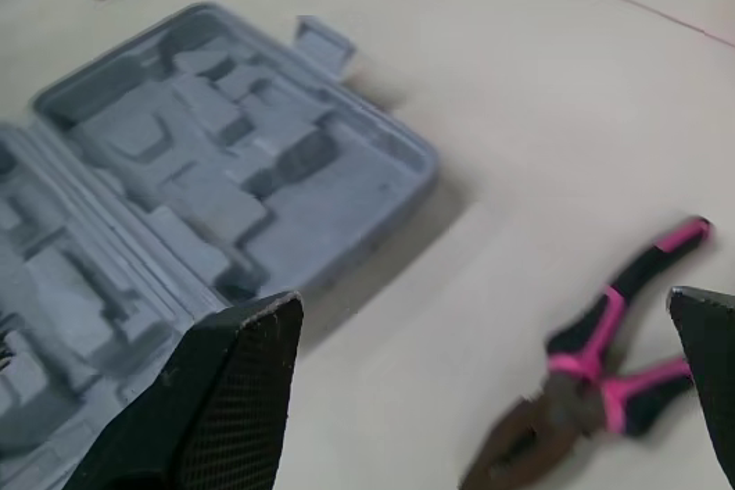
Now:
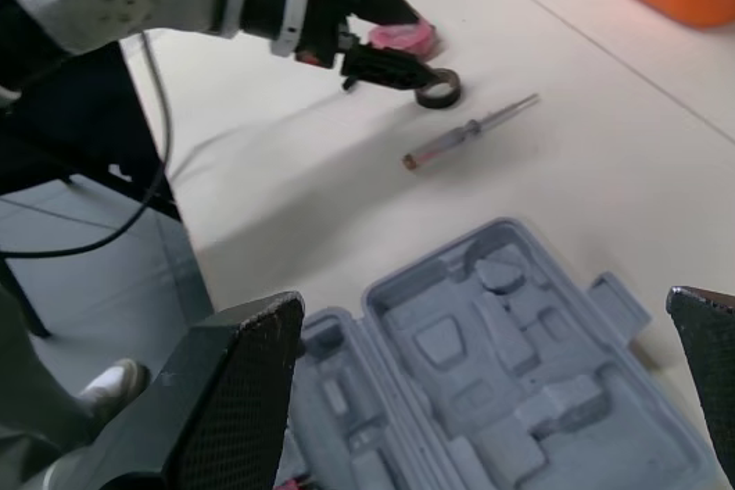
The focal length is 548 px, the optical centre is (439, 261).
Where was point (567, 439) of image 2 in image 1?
[293, 190]
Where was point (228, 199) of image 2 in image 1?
out of view
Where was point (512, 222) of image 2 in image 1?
[209, 6]
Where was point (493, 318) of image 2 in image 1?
[197, 99]
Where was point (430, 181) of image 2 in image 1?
[121, 1]
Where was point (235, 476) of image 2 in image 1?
on the gripper
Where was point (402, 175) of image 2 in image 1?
[88, 3]
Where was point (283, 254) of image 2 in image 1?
out of view
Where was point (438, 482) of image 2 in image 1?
[135, 253]
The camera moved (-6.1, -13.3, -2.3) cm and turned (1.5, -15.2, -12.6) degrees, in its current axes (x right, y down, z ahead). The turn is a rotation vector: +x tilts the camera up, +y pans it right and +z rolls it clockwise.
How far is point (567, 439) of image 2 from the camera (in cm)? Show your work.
Match in image 1: (293, 190)
Lens distortion: small
Without the rotation = (293, 190) rotated by (-1.5, 15.2, 12.6) degrees = (457, 193)
Parallax in y = 193 − 439 = -246 px
Pixels from centre = 193 − 261 = -68 px
Depth = (focal length × move down − pixels from centre × move ahead) / parallax = (548 × (-13.3) − (-68) × (-2.3)) / (-246) = (-7288.4 − 156.4) / (-246) = -7444.8 / (-246) = 30.3 cm
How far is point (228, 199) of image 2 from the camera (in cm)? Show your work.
Match in image 1: out of view, so can't triangulate
Depth ≈ 45.1 cm
